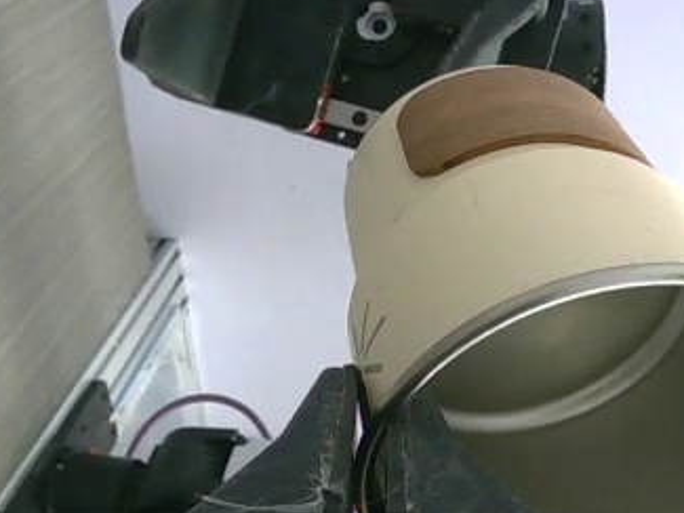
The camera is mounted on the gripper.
Could you tell me how far apart the surface at (205,49) and the surface at (34,5) really are? Give it in cm.
Roughly 34.7cm in a straight line.
Which one is closer to the lens, the surface at (64,261) or the surface at (205,49), in this image?
The surface at (205,49) is in front.
How far is the surface at (175,129) from where the picture was taken? Give it in cm.
Looks like 78.4cm.
Judge whether the surface at (93,154) lies more than 52cm away from the camera. Yes or no?
Yes.
Which one is more in the foreground, the surface at (238,85) or the surface at (34,5)?
The closer one is the surface at (238,85).
What's the distance to the surface at (133,486) from the camera position? Give it in cm.
59.3cm from the camera.
